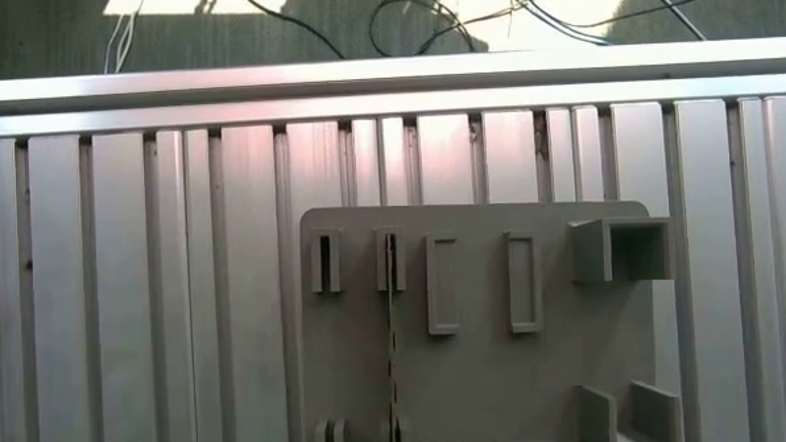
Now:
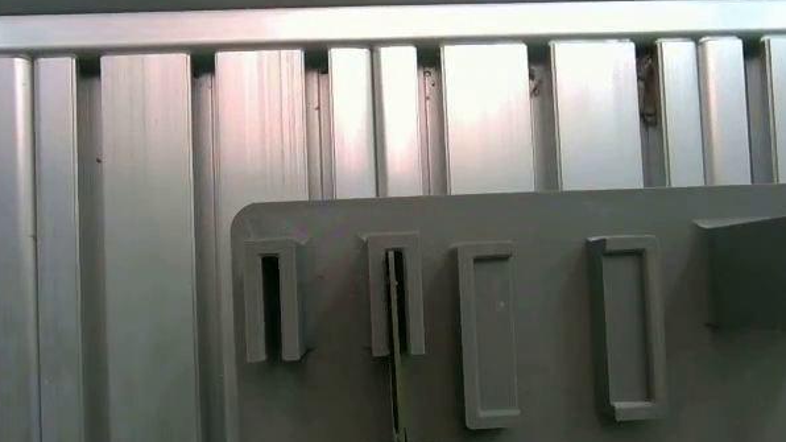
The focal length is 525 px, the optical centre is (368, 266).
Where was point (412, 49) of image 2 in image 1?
[400, 119]
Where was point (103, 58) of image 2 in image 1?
[223, 129]
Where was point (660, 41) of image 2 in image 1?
[547, 110]
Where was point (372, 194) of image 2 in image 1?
[378, 203]
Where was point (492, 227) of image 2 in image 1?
[446, 221]
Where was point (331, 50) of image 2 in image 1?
[353, 121]
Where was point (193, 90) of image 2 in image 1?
[274, 145]
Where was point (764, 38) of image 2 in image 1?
[610, 106]
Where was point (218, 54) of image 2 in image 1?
[288, 125]
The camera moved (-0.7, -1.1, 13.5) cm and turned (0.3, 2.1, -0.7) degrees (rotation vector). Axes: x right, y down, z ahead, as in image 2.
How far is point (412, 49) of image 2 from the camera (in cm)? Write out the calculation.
Same point in image 1: (400, 119)
Lens distortion: small
Corrected for the turn = (400, 119) rotated by (-0.3, -2.1, 0.7) degrees = (382, 122)
Shift in y = 122 - 49 = 73 px
Pixels from centre = 122 - 266 = -144 px
Depth = (focal length * move down - pixels from centre * move ahead) / shift = (525 * (-1.1) - (-144) * 13.5) / 73 = (-577.5 - (-1944)) / 73 = 1366.5 / 73 = 18.7 cm
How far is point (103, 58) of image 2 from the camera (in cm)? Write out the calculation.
Same point in image 1: (223, 129)
Lens distortion: small
Corrected for the turn = (223, 129) rotated by (-0.3, -2.1, 0.7) degrees = (204, 129)
Shift in x = 204 - 103 = 101 px
Pixels from centre = 204 - 368 = -164 px
Depth = (focal length * move right - pixels from centre * move ahead) / shift = (525 * (-0.7) - (-164) * 13.5) / 101 = (-367.5 - (-2214)) / 101 = 1846.5 / 101 = 18.3 cm
